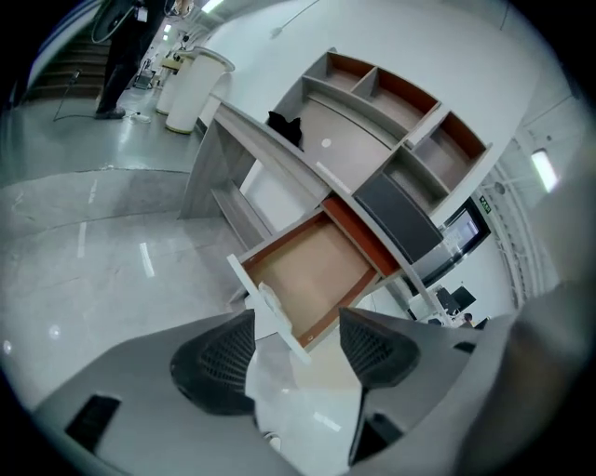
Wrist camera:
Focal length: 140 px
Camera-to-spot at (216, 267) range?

Around 750 millimeters.

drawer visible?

Yes.

